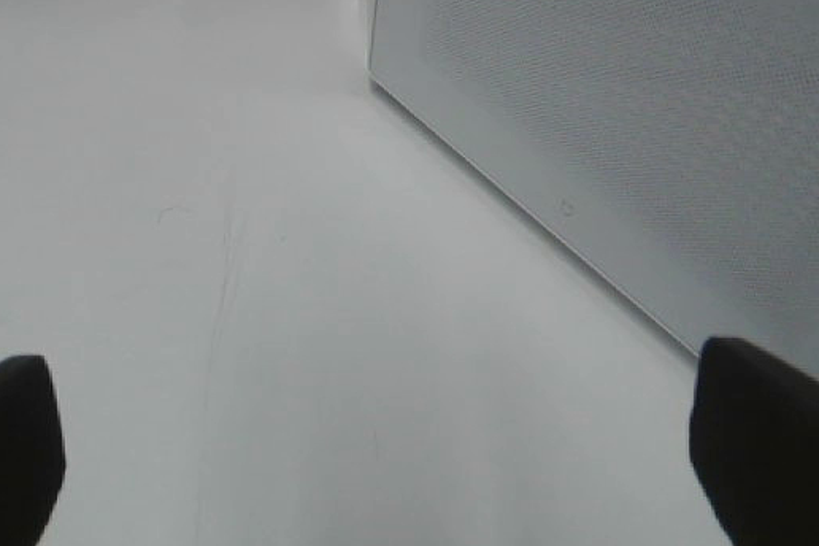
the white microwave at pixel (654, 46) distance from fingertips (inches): 11.3
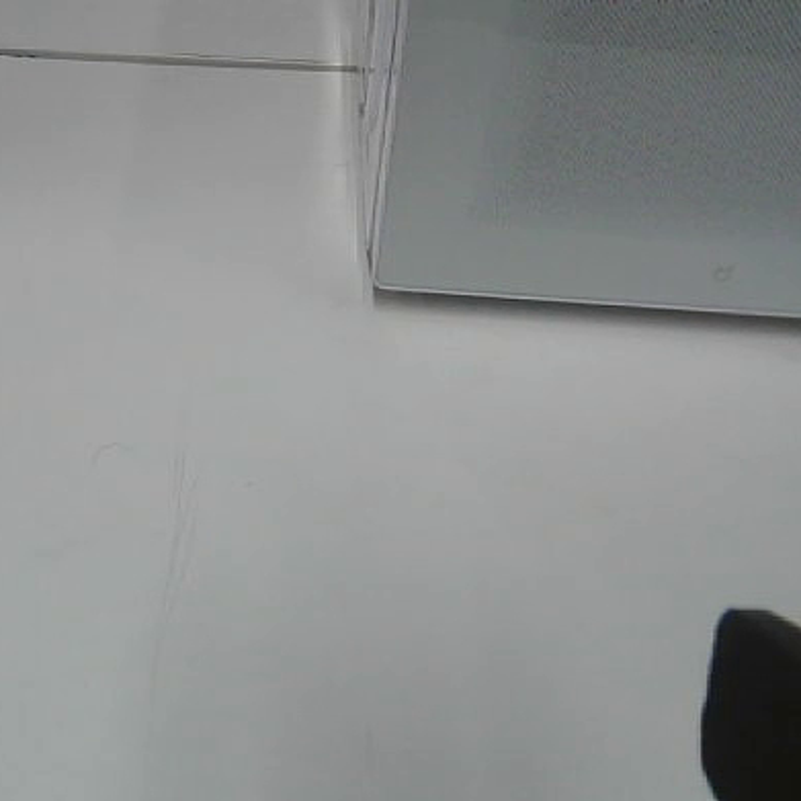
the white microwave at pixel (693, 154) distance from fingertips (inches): 16.2
